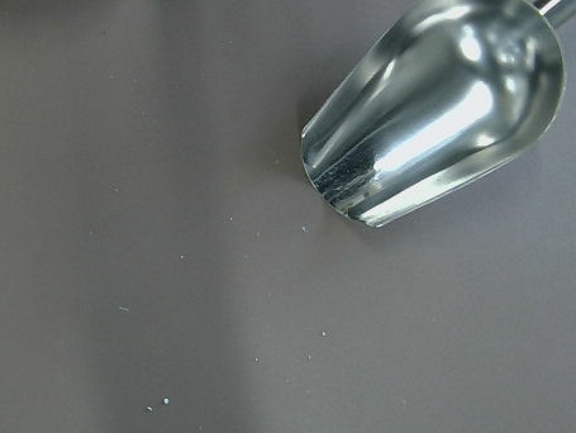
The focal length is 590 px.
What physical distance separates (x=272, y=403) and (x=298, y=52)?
21.0 cm

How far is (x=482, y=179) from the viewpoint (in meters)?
0.349

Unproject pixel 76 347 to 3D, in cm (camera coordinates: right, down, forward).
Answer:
(-12.8, 7.9, 35.4)

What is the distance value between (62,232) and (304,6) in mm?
200

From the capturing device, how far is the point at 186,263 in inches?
13.84

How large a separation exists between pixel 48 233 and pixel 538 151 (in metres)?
0.296

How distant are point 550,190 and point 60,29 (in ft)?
1.014

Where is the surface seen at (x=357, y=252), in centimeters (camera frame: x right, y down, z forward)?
(4.1, 2.1, 35.1)

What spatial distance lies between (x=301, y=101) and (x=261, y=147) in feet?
0.120

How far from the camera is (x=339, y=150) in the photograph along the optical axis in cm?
32.9

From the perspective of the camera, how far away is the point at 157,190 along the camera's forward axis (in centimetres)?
35.0

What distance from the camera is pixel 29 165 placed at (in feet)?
1.148

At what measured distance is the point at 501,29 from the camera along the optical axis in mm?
311

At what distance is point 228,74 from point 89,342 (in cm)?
18.2

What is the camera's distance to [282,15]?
0.346 metres

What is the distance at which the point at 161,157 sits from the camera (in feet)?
1.146

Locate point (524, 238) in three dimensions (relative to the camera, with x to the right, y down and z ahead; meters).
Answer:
(0.138, 0.013, 0.350)

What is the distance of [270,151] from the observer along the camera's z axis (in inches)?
13.75
